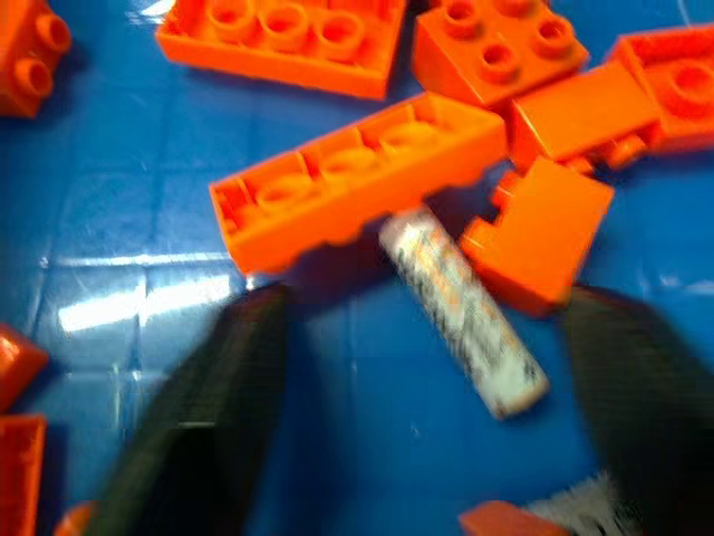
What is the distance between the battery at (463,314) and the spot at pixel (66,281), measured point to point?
3.6 inches
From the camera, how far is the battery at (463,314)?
3.5 inches
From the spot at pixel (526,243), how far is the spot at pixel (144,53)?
4.6 inches
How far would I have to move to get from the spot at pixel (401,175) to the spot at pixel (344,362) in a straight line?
1.7 inches
